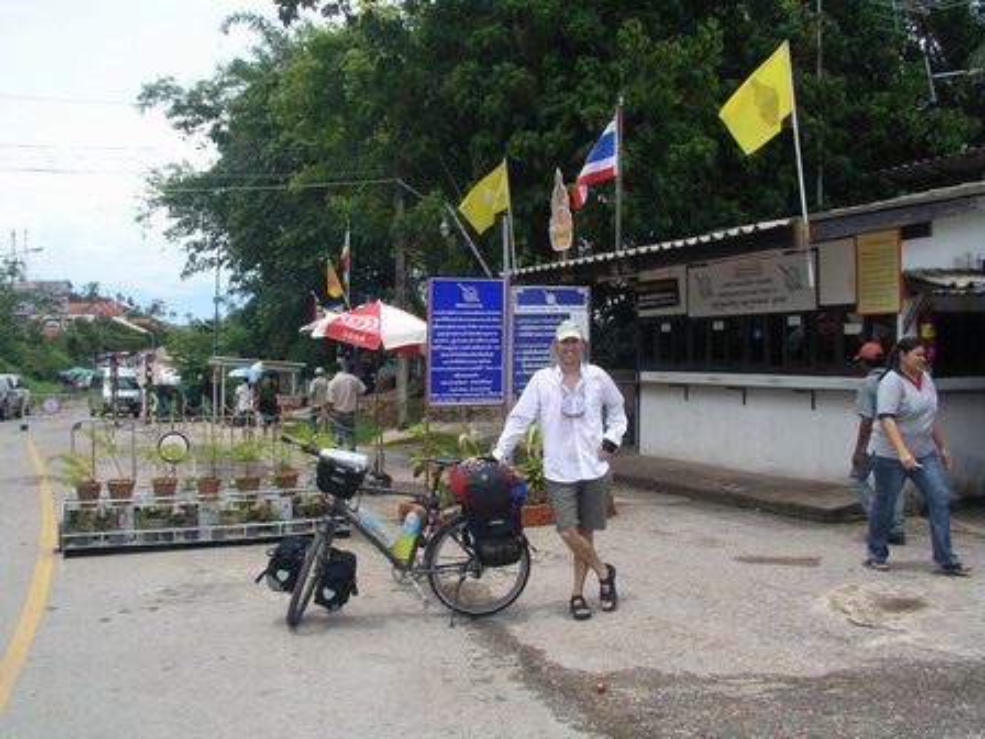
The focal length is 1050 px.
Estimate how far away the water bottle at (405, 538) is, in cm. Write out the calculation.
Endpoints: (419, 508), (398, 560)
Real span ≈ 33.7 cm
Span in the image = √((419 − 398)² + (560 − 508)²) = 56 px
Depth = focal length × real span / span in the image = 1050 × 33.7 / 56 = 631.9 cm
